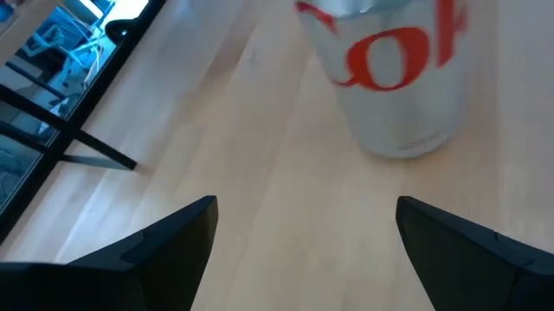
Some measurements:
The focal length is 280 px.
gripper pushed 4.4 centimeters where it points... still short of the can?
No.
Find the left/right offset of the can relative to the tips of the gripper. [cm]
3.2 centimeters to the right or so.
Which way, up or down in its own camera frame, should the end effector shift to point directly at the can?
Shift up.
